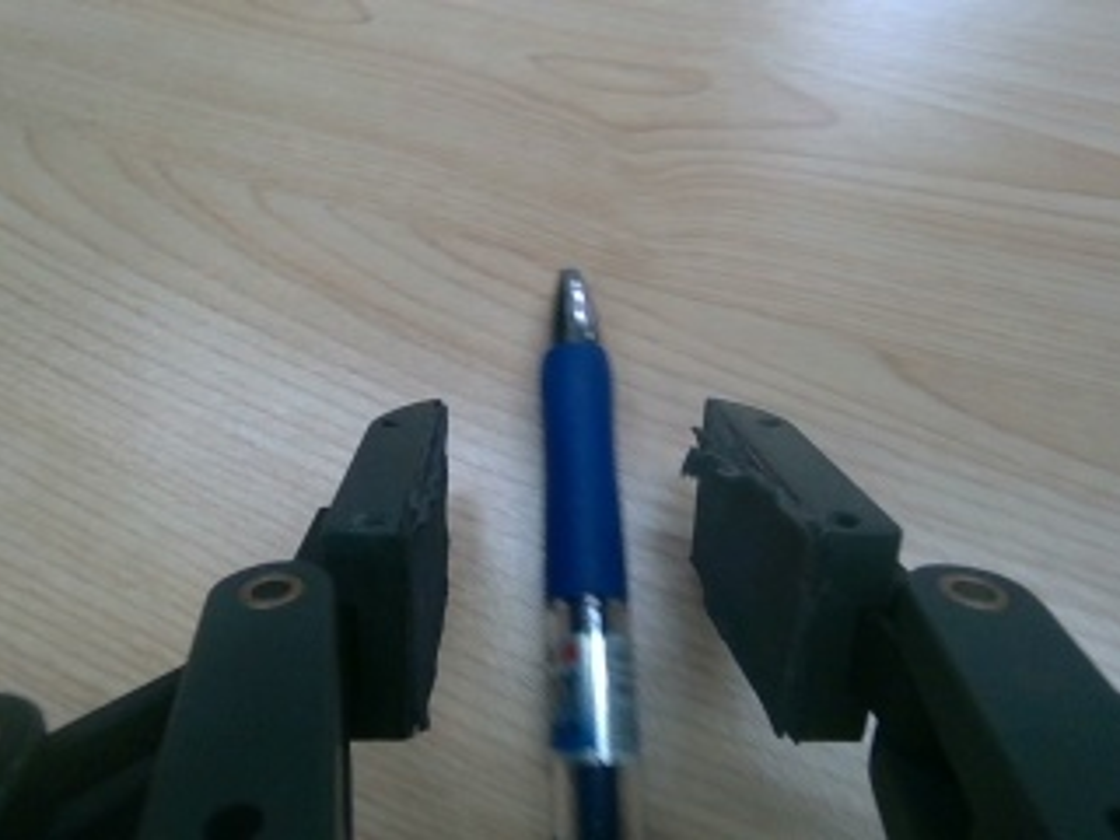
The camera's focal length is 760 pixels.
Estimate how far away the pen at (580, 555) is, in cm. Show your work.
Physical span: about 1.0 cm
Edges: (546, 556), (619, 554)
Span in the image = sqrt((619 - 546)^2 + (556 - 554)^2) = 73 px
Distance = focal length * physical span / span in the image = 760 * 1.0 / 73 = 10.4 cm
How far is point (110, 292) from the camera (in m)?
0.139
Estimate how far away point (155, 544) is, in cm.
11.9
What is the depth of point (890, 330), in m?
0.127
